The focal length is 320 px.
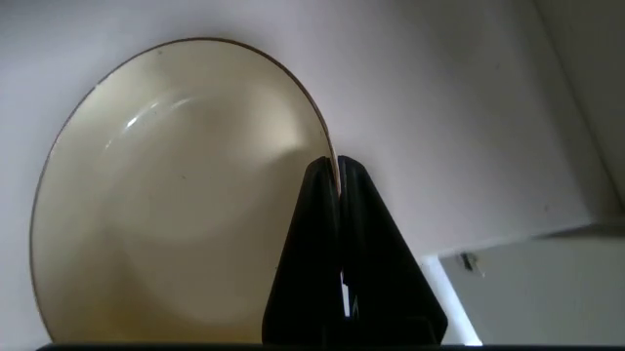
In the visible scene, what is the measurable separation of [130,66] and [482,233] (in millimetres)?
205

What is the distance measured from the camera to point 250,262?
166mm

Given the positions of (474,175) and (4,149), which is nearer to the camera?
(474,175)

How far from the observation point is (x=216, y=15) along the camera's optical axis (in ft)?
0.696

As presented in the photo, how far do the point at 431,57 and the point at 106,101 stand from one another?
18.8 centimetres

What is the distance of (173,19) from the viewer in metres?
0.225

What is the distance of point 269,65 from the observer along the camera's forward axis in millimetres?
160

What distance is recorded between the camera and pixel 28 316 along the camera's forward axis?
0.628 ft

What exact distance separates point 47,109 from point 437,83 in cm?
27.4

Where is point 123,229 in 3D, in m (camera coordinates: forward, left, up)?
(0.178, 0.108, -0.030)

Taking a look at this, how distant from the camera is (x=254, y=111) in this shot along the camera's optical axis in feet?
0.562

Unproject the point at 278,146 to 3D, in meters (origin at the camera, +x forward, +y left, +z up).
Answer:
(0.169, 0.019, 0.016)

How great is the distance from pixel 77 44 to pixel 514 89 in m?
0.307

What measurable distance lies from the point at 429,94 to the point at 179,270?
0.170 m

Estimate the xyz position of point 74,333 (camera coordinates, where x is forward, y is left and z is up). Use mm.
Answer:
(145, 111, -73)

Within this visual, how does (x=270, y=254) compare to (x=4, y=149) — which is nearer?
(x=270, y=254)

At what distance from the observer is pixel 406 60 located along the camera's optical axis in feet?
0.618

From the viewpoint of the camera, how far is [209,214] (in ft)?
0.573

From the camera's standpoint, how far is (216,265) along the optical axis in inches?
6.66
